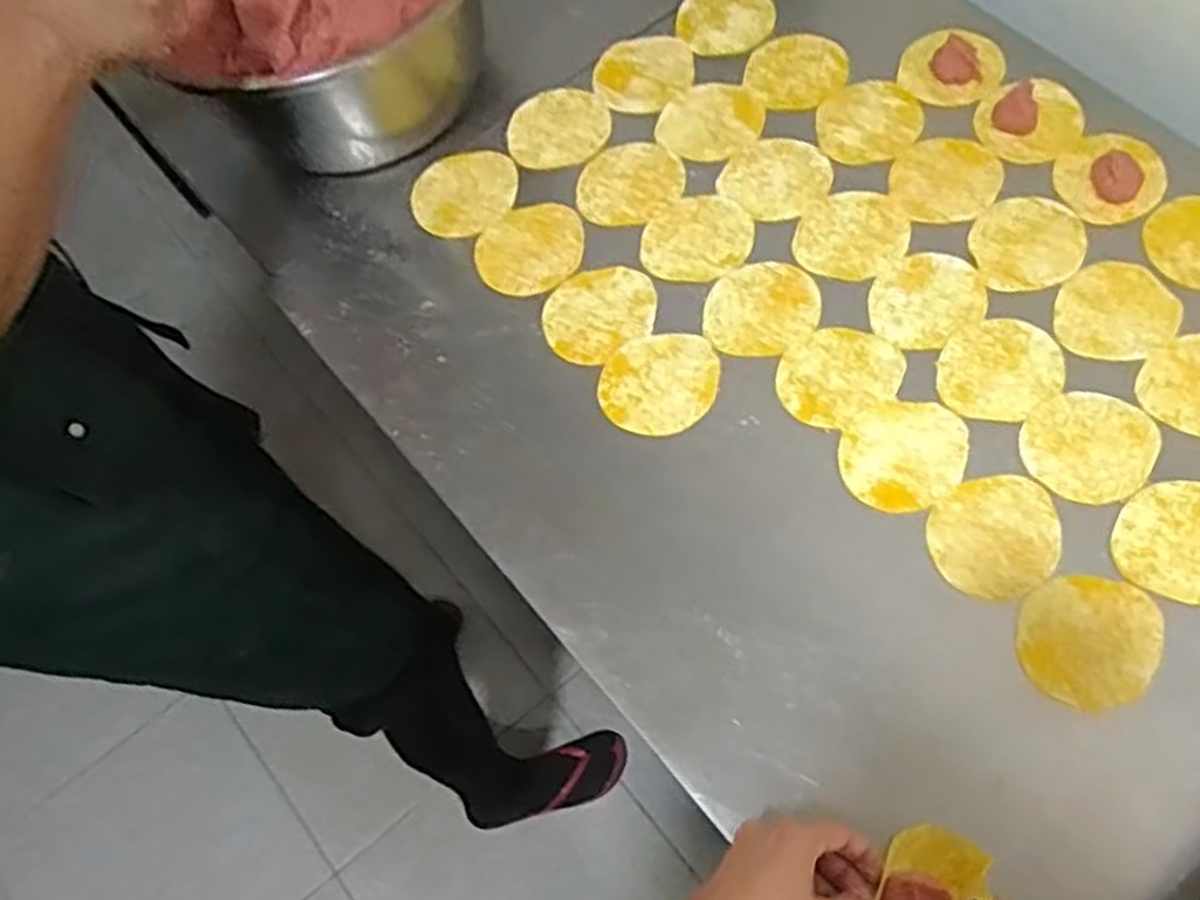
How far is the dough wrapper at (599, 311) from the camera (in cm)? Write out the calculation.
Edge pixels: (540, 316), (656, 316)
Actual size ~ 8.5 cm
Apparent size = 656 - 540 = 116 px
Focal length ~ 890 px
Distance from the camera = focal length * actual size / apparent size = 890 * 8.5 / 116 = 65.2 cm
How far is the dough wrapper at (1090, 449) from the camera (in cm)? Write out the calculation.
Edge pixels: (1018, 447), (1161, 447)
Actual size ~ 9.5 cm
Apparent size = 1161 - 1018 = 143 px
Distance from the camera = focal length * actual size / apparent size = 890 * 9.5 / 143 = 59.1 cm
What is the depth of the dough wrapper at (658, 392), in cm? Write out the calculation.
Edge pixels: (596, 385), (719, 385)
Actual size ~ 8.8 cm
Apparent size = 719 - 596 = 123 px
Distance from the camera = focal length * actual size / apparent size = 890 * 8.8 / 123 = 63.7 cm
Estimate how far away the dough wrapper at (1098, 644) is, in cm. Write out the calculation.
Edge pixels: (1014, 644), (1164, 644)
Actual size ~ 9.1 cm
Apparent size = 1164 - 1014 = 150 px
Distance from the camera = focal length * actual size / apparent size = 890 * 9.1 / 150 = 54.0 cm
